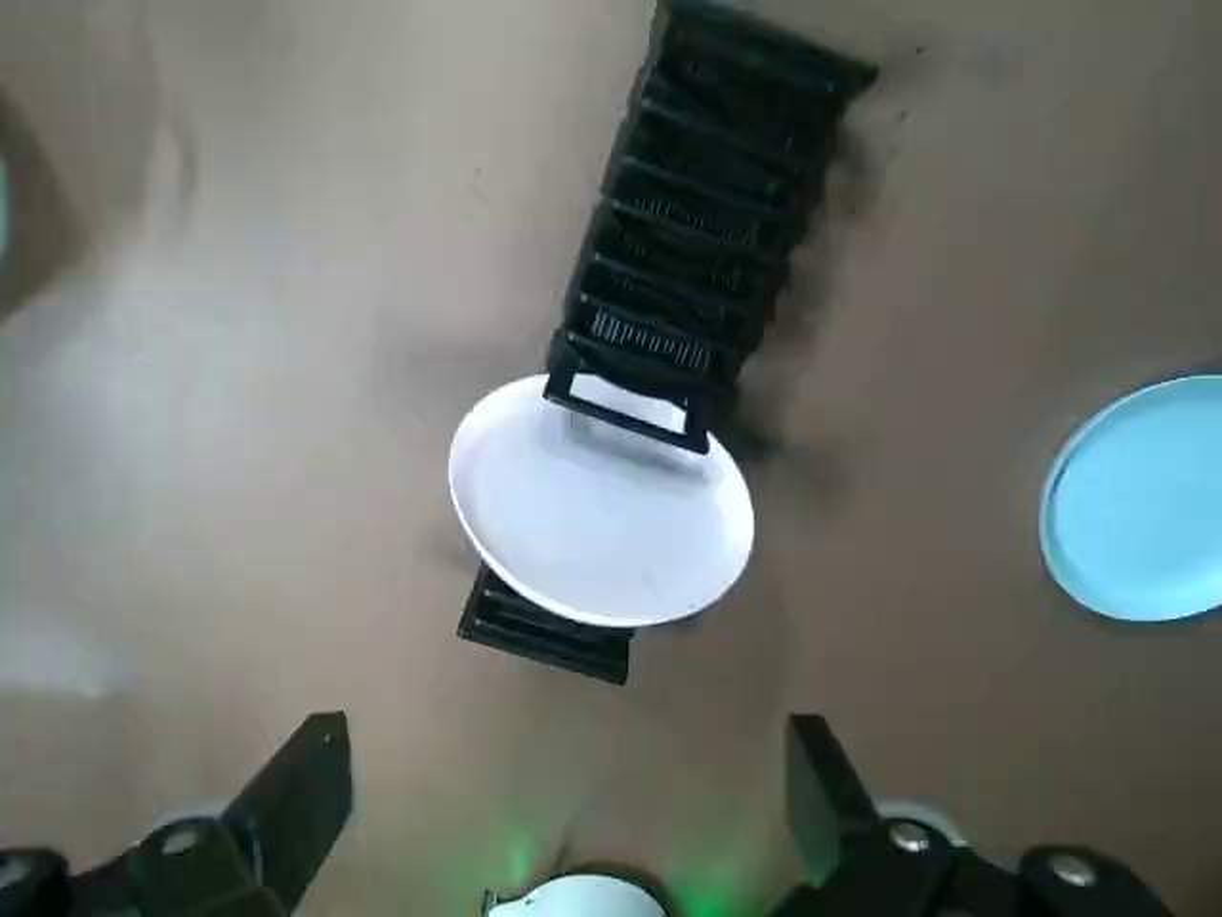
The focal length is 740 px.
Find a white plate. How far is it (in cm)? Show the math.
Position in the image: (600, 507)
Edges: (450, 454), (749, 552)
Size in the image = √((749 - 450)² + (552 - 454)²) = 315 px
True size ≈ 18.1 cm
Distance = focal length · true size / size in the image = 740 · 18.1 / 315 = 42.5 cm
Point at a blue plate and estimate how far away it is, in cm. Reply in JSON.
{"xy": [1142, 503], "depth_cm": 52.4}
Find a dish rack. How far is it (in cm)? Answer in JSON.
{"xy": [697, 209], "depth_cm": 43.6}
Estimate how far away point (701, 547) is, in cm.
44.0
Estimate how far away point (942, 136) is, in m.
0.45
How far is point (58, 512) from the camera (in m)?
0.55
